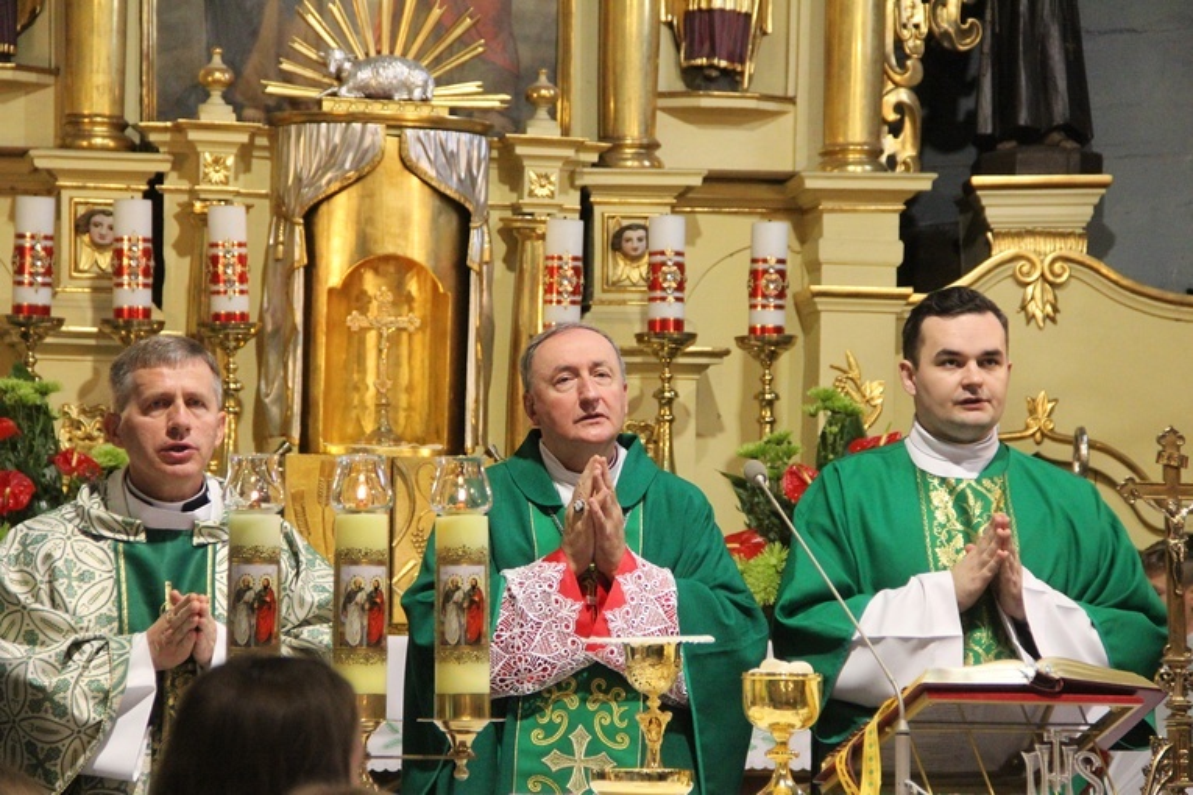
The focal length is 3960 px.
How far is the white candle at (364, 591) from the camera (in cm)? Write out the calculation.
Edge pixels: (362, 512), (361, 695)
Real size ~ 31.4 cm
Size in pixels = sqrt((362 - 361)**2 + (695 - 512)**2) = 183 px
Depth = focal length * real size / size in pixels = 3960 * 31.4 / 183 = 679.5 cm
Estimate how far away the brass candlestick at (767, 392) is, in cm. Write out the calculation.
Edge pixels: (745, 334), (770, 435)
Real size ~ 35.6 cm
Size in pixels = sqrt((770 - 745)**2 + (435 - 334)**2) = 104 px
Depth = focal length * real size / size in pixels = 3960 * 35.6 / 104 = 1355.5 cm
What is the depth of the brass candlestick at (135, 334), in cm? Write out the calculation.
Edge pixels: (99, 327), (163, 328)
Real size ~ 21.7 cm
Size in pixels = sqrt((163 - 99)**2 + (328 - 327)**2) = 64 px
Depth = focal length * real size / size in pixels = 3960 * 21.7 / 64 = 1342.7 cm
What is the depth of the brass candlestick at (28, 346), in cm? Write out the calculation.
Edge pixels: (34, 315), (34, 379)
Real size ~ 21.2 cm
Size in pixels = 379 - 315 = 64 px
Depth = focal length * real size / size in pixels = 3960 * 21.2 / 64 = 1311.8 cm
